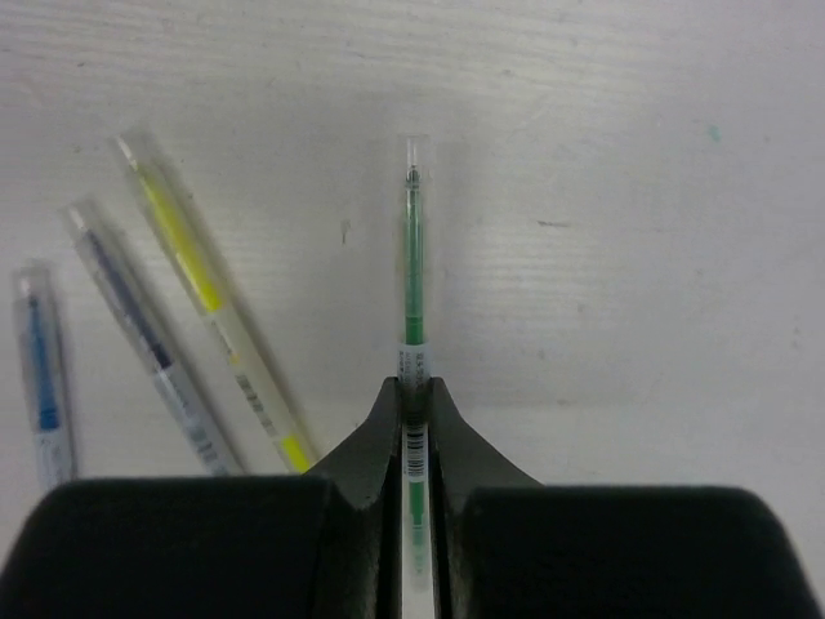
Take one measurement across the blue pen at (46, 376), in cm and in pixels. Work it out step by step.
True span ≈ 1.3 cm
Opposite edges: (24, 379), (62, 374)
Span in the image = √((62 − 24)² + (379 − 374)²) = 38 px
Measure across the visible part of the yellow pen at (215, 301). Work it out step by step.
True span ≈ 1.1 cm
Opposite edges: (199, 311), (227, 295)
Span in the image = √((227 − 199)² + (311 − 295)²) = 32 px
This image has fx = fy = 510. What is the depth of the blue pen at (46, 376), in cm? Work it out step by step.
Depth = focal length × true span / span in the image = 510 × 1.3 / 38 = 17.4 cm
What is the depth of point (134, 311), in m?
0.163
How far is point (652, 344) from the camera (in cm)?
18.1
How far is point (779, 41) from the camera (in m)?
0.148
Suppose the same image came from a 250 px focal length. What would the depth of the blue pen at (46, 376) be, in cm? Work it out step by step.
Depth = focal length × true span / span in the image = 250 × 1.3 / 38 = 8.6 cm
